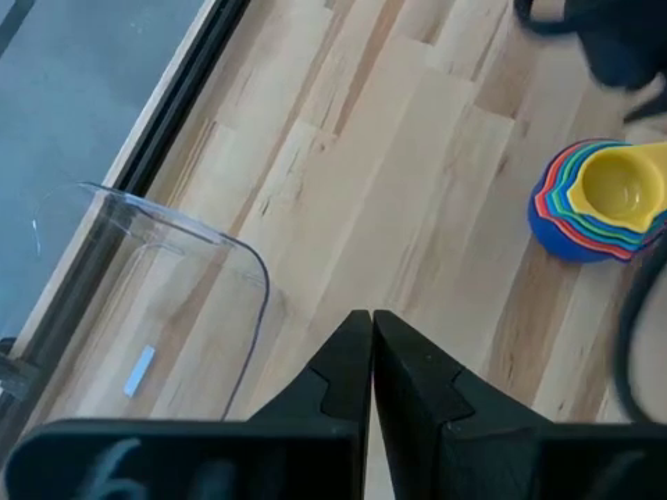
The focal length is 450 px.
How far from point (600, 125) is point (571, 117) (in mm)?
24

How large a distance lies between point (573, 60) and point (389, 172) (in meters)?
0.191

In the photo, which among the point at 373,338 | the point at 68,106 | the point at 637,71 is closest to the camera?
the point at 373,338

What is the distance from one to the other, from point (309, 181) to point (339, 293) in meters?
0.101

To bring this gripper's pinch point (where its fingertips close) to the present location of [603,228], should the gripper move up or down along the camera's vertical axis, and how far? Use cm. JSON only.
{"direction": "up", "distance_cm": 3.4}

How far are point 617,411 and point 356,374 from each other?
0.342m

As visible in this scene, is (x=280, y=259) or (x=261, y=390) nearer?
(x=261, y=390)

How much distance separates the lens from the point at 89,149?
4.622 ft

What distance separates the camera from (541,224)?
32.4cm

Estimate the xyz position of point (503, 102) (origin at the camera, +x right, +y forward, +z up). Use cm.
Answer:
(14.8, 39.0, 12.8)

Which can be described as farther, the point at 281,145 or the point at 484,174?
the point at 281,145

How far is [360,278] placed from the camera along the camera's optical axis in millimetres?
367

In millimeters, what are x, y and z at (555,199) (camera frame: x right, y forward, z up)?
(148, 300, 34)

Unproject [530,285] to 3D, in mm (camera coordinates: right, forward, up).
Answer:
(155, 353, -28)

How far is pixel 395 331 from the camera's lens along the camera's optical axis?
0.093 meters

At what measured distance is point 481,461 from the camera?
48 millimetres

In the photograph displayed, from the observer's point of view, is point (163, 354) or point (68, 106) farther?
point (68, 106)

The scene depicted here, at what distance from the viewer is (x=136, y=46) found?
1.476m

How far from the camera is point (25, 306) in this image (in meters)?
0.383

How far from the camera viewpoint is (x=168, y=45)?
4.799 ft

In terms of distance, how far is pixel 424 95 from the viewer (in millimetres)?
398

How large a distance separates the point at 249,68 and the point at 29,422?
36.0 cm

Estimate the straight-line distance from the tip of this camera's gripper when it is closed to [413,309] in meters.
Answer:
0.255

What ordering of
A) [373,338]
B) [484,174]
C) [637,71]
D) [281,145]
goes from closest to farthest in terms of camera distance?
[373,338] < [637,71] < [484,174] < [281,145]

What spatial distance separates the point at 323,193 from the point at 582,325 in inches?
9.09

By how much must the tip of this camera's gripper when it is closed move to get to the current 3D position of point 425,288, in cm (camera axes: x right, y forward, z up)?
(6.4, 25.1, -1.1)

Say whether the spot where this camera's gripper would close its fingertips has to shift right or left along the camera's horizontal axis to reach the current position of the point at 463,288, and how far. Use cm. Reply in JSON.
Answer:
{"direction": "right", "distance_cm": 9.3}
